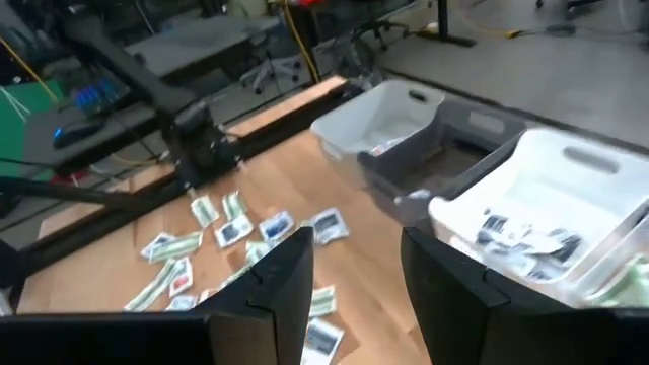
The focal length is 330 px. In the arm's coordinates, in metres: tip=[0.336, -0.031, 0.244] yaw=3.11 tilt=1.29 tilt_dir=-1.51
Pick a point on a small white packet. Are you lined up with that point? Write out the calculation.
Small white packet: at (237, 228)
Spot straight below the gripper: below the image
Error right in the image ~ -0.239 m
Error up in the image ~ 0.292 m
Image right, in the arm's axes = (cos(yaw), sin(yaw)) = (cos(3.11), sin(3.11)) = (-1.000, 0.032)
Image up, in the arm's axes = (-sin(yaw), cos(yaw)) = (-0.032, -1.000)
Move = error right * image right + error up * image up = -0.239 * (-1.000, 0.032) + 0.292 * (-0.032, -1.000) = (0.230, -0.300) m
Goal = tip + move = (0.336, -0.031) + (0.230, -0.300) = (0.566, -0.331) m
Length of the move = sqrt(0.230**2 + (-0.300)**2) = 0.378 m
Lined up (within 0.02 m)? 0.378 >= 0.02, so no
